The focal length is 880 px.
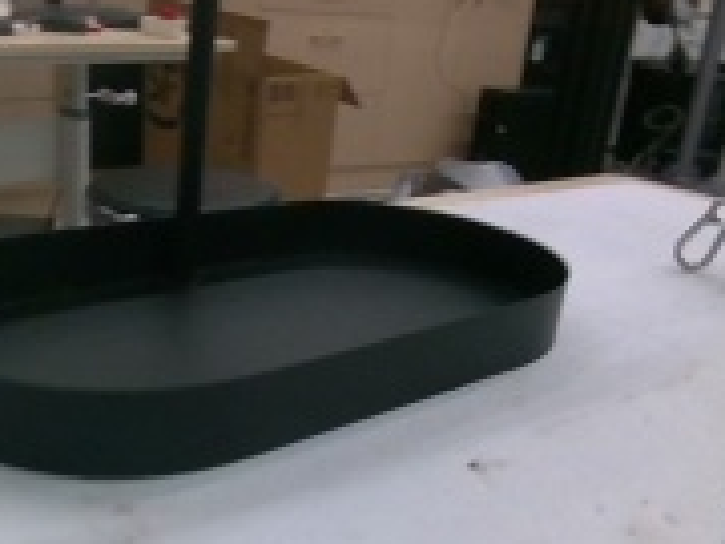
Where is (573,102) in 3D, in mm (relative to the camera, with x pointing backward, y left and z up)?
(-1576, -352, 285)

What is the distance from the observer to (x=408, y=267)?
1.577ft

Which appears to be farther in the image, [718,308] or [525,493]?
[718,308]

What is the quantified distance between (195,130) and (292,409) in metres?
0.158

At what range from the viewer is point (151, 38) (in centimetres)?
171.5

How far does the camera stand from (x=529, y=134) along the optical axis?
10.903ft

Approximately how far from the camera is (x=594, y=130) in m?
1.584

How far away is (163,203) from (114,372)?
39.41 inches

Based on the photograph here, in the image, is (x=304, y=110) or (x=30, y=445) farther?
(x=304, y=110)

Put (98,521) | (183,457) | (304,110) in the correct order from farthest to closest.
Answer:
(304,110) > (183,457) > (98,521)

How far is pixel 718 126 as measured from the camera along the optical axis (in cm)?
403.4

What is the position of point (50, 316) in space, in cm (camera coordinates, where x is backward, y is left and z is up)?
(-35.6, 13.2, -1.8)

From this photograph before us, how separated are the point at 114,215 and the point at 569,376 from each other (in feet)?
3.309

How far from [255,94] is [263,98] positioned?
2.4 cm

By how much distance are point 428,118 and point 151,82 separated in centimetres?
128.8

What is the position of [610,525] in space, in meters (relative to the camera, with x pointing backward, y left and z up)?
(-0.266, -0.073, -0.076)

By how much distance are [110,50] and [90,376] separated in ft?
4.400

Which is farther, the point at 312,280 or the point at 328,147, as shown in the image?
the point at 328,147

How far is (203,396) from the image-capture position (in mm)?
254

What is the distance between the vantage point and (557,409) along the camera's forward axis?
34.0 cm

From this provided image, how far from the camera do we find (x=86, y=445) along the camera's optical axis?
0.810 ft

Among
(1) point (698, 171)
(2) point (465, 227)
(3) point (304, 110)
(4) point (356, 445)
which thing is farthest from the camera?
(1) point (698, 171)

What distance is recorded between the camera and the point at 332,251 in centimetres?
48.0
